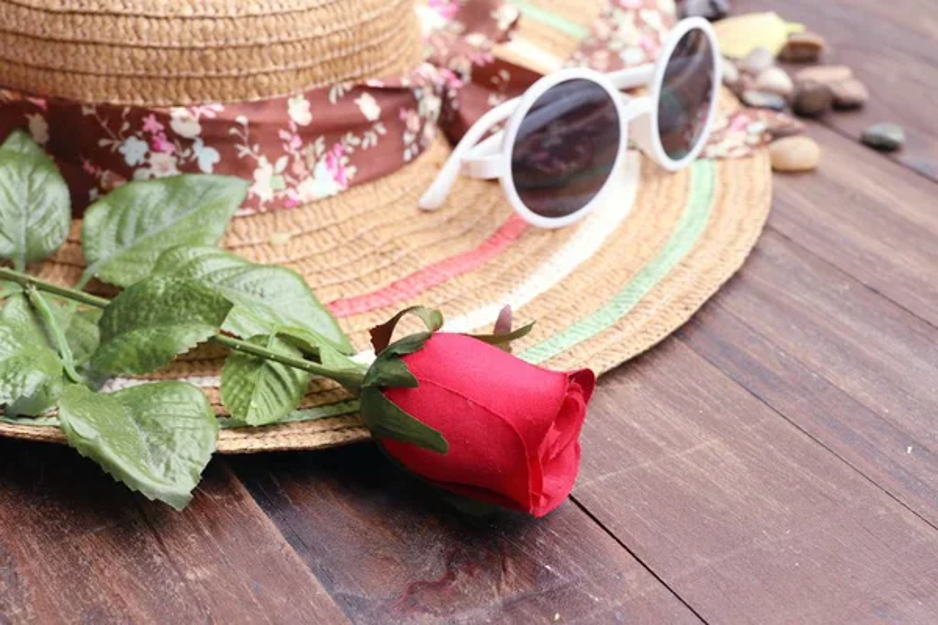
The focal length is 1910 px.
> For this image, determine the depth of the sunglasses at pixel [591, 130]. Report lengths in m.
About 0.706 m from the camera.
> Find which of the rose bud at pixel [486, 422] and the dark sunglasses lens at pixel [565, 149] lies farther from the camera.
The dark sunglasses lens, it's more distant.
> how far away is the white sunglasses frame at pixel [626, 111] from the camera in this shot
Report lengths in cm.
72.4 cm, roughly.
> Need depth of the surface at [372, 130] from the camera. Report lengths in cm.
Estimated at 69.6 cm.
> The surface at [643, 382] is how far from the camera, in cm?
The camera is 64.6 cm from the surface at [643, 382].
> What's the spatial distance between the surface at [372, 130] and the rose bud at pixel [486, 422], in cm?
I'd say 17.5 cm.
